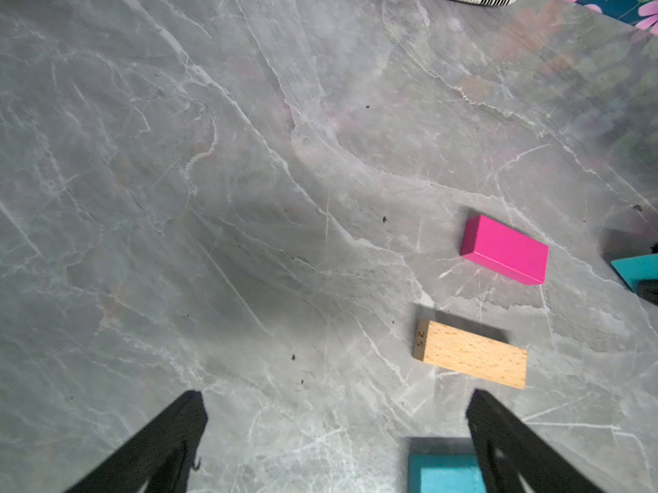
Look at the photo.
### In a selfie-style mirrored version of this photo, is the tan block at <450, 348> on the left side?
yes

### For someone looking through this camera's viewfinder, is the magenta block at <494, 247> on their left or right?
right

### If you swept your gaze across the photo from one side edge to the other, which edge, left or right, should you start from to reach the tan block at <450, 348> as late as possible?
left

